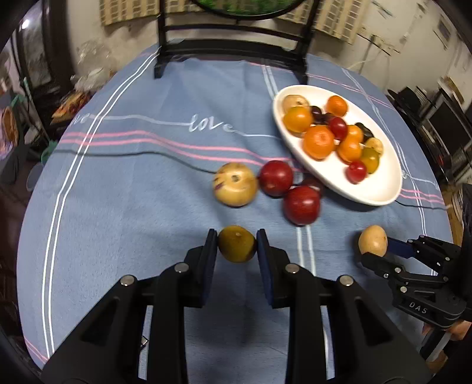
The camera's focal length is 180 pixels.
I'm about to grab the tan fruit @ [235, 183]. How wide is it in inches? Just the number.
1.7
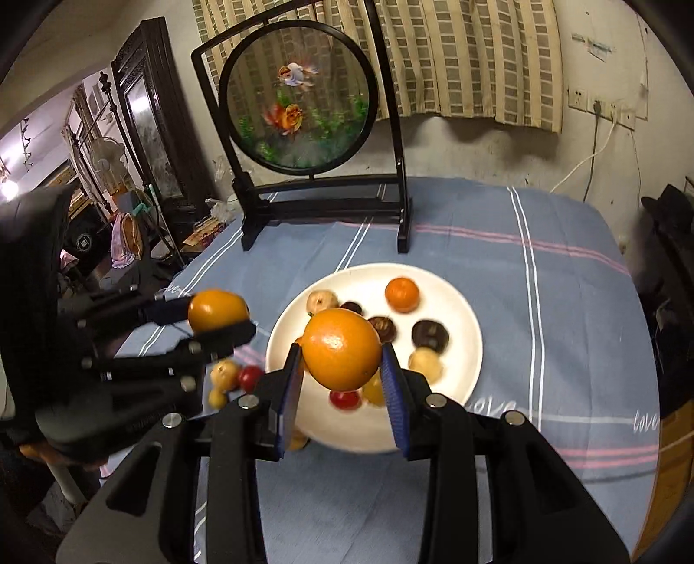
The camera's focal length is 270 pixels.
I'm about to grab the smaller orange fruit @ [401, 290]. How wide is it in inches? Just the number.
1.7
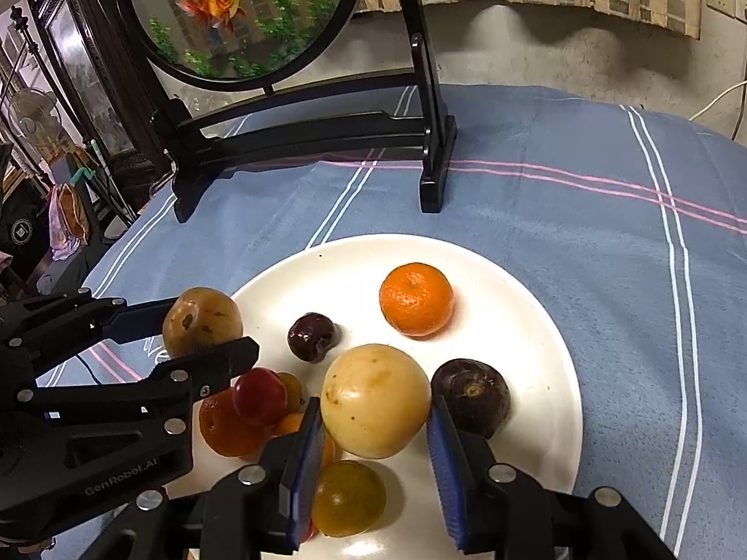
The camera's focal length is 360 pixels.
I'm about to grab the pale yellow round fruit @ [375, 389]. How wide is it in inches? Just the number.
1.3
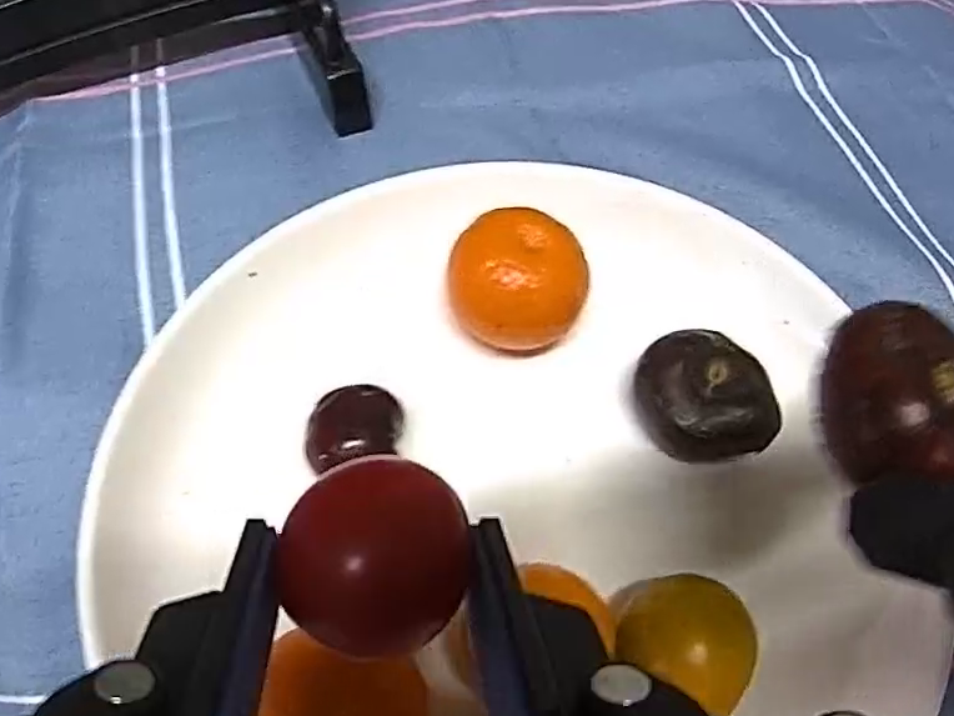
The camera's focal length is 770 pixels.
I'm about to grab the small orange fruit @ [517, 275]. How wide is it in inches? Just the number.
1.7
